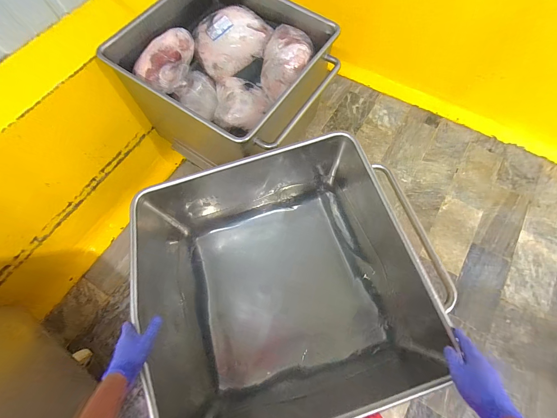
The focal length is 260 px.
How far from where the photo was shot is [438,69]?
1.554 metres

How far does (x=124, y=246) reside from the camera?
1.418 m

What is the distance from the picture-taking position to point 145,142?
4.204 ft

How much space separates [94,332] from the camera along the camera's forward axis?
1393 millimetres

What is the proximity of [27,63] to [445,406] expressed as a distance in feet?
6.616

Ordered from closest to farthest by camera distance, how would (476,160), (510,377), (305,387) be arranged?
(305,387)
(510,377)
(476,160)

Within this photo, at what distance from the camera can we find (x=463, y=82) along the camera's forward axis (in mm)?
1507

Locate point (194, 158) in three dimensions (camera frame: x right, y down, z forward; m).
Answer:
(-0.414, -0.246, 1.257)

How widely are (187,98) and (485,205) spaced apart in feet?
5.128

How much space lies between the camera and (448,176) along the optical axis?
143.7cm

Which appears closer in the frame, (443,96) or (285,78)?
(285,78)

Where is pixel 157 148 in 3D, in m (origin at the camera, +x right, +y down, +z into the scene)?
(-0.637, -0.317, 1.346)

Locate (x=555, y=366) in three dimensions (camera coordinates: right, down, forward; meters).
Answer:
(1.269, 0.721, 1.171)

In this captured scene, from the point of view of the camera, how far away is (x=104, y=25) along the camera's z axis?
0.974 m

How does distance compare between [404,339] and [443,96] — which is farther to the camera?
[443,96]

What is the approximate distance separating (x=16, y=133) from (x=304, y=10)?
1087 mm

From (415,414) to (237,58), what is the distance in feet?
5.341

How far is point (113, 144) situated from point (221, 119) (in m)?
0.582

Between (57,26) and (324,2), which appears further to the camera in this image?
(324,2)

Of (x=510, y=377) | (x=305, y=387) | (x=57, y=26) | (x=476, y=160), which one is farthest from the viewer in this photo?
(x=476, y=160)

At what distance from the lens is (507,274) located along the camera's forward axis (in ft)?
4.131

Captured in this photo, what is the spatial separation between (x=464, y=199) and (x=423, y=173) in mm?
254

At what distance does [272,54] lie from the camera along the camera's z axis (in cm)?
95.3
